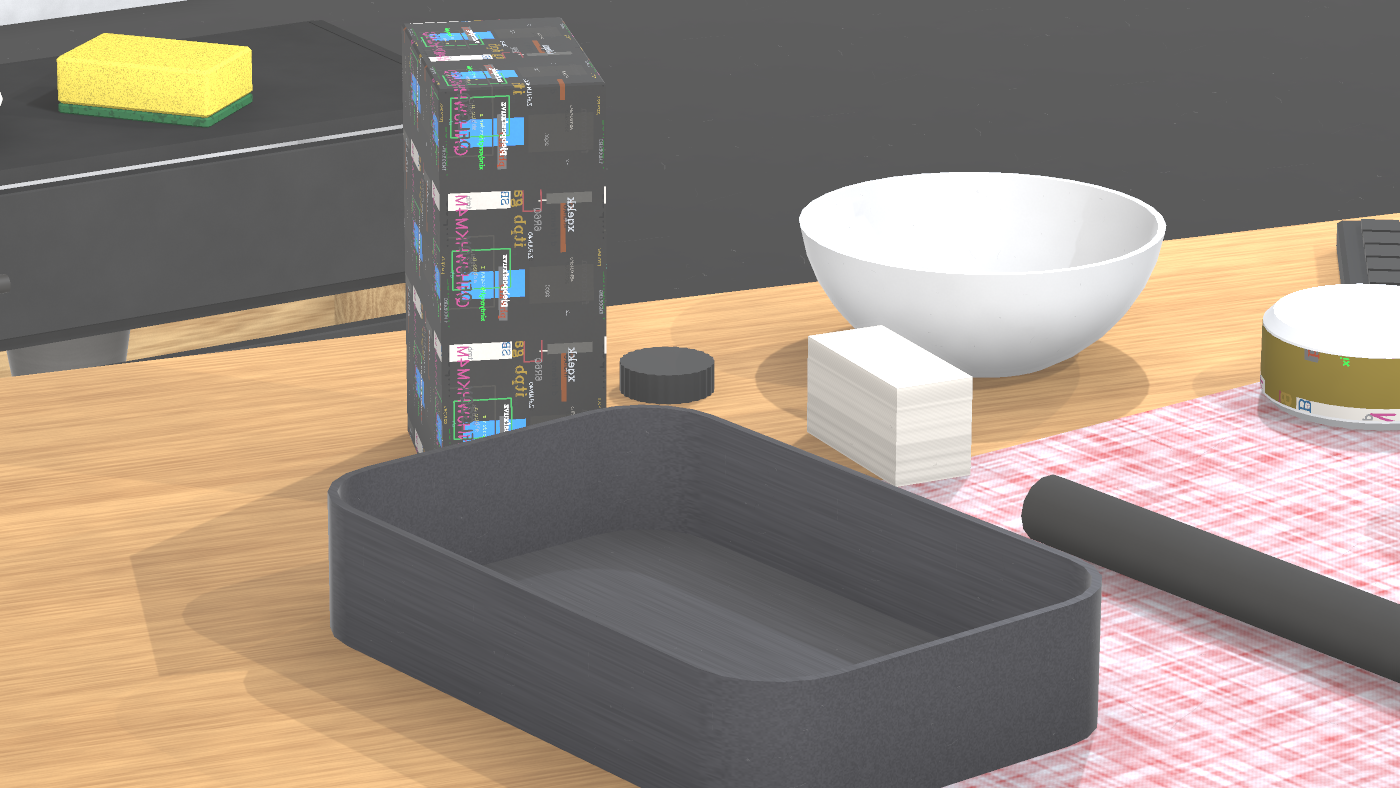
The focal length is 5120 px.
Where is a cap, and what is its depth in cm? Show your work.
Location: (667, 375)
Endpoints: (619, 375), (714, 375)
Span in the image = 714 - 619 = 95 px
True span ≈ 3.7 cm
Distance from the camera = focal length · true span / span in the image = 5120 · 3.7 / 95 = 199.4 cm
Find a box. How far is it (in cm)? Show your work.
Location: (502, 227)
Endpoints: (503, 19), (508, 430)
Span in the image = √((508 - 503)² + (430 - 19)²) = 411 px
True span ≈ 15.7 cm
Distance from the camera = focal length · true span / span in the image = 5120 · 15.7 / 411 = 195.6 cm
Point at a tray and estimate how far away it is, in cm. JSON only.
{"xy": [719, 593], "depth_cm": 177.3}
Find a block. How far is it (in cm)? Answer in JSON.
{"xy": [889, 405], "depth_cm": 188.4}
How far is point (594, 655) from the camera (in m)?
1.621
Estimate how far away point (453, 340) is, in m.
1.837
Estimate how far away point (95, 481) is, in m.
1.893
